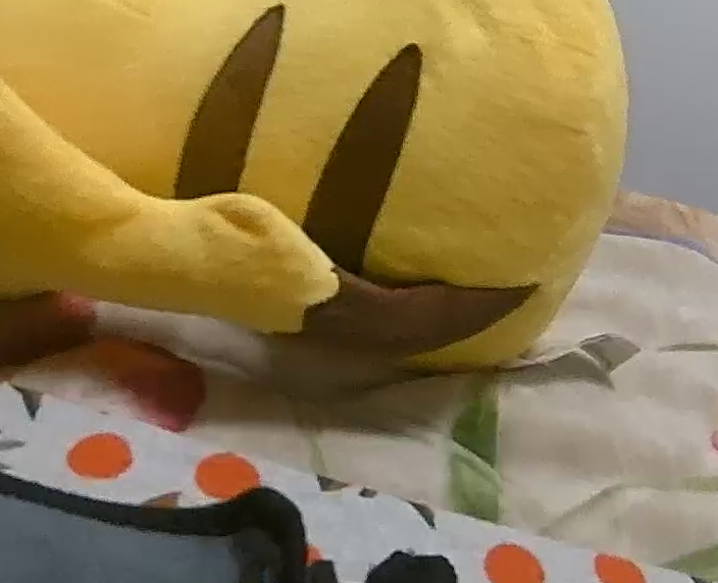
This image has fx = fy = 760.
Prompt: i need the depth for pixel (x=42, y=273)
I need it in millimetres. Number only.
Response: 263

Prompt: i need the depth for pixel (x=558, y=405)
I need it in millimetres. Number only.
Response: 358

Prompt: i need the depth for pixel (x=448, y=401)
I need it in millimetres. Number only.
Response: 347

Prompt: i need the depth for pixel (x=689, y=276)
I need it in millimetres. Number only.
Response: 546

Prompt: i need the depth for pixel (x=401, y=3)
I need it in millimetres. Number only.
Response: 284

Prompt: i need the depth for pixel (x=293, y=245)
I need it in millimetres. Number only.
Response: 268

